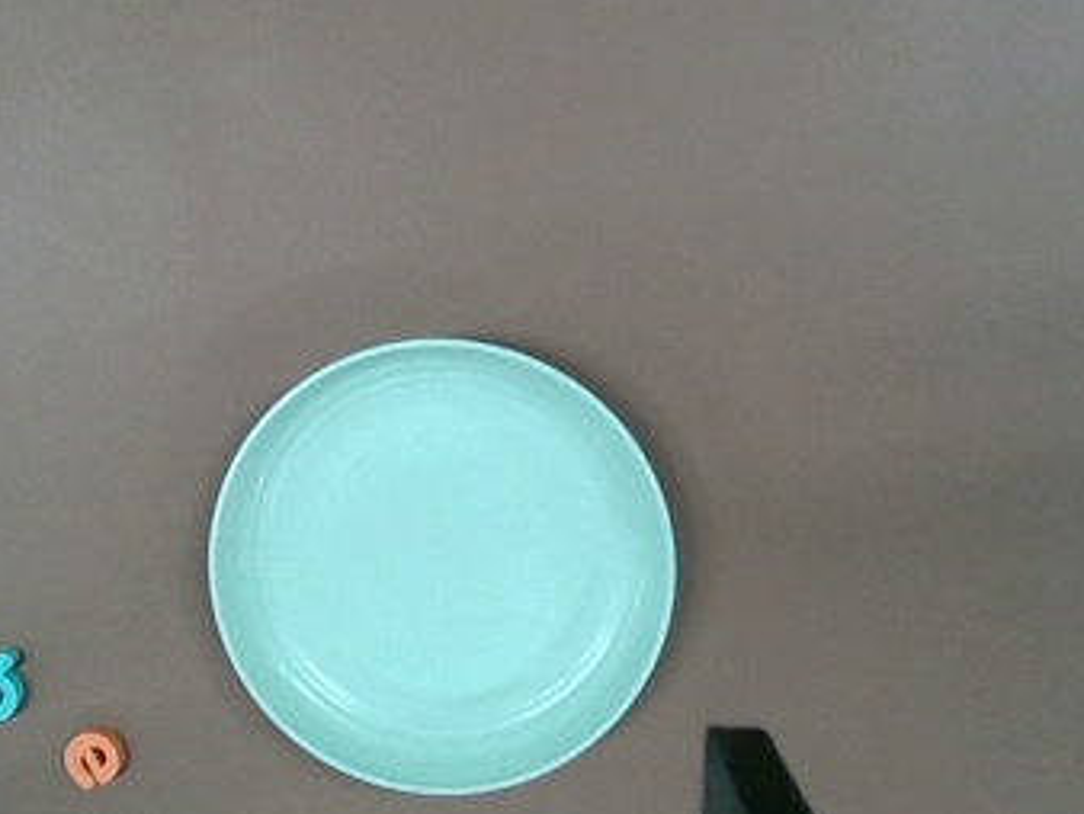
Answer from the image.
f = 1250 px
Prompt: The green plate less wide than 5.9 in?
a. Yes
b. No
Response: b.

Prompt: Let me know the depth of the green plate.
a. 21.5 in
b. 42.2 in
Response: a.

